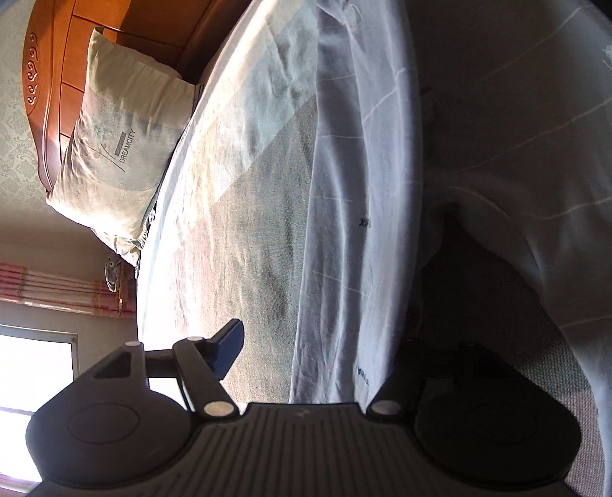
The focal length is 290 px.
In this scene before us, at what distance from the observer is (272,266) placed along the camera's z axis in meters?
0.21

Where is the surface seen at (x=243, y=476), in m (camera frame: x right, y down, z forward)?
(-0.011, 0.039, 0.039)

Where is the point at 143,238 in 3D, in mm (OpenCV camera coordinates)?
(-618, -75, 977)

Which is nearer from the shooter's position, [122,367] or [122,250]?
[122,367]

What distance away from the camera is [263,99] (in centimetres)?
26.8

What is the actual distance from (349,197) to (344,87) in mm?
79

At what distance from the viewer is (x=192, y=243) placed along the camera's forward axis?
1.297 ft

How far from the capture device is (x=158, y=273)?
646 mm

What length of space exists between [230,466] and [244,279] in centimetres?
21.2

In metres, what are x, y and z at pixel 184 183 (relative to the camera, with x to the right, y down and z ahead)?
(-0.227, -0.142, 0.498)

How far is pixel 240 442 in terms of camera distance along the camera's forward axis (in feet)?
0.16

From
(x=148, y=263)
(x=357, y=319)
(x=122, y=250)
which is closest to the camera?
(x=357, y=319)

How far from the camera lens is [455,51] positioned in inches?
3.94

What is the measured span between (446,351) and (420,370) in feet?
0.06

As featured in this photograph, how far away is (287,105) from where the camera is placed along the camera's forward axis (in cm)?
21.9

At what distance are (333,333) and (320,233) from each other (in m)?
0.06

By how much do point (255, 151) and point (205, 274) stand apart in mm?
161

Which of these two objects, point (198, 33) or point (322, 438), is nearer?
point (322, 438)

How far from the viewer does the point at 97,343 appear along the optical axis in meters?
1.74

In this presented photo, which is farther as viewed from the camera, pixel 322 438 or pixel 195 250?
pixel 195 250

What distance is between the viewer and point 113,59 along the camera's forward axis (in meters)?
0.41

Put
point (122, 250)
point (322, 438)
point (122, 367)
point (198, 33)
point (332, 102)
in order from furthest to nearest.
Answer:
1. point (122, 250)
2. point (198, 33)
3. point (332, 102)
4. point (122, 367)
5. point (322, 438)
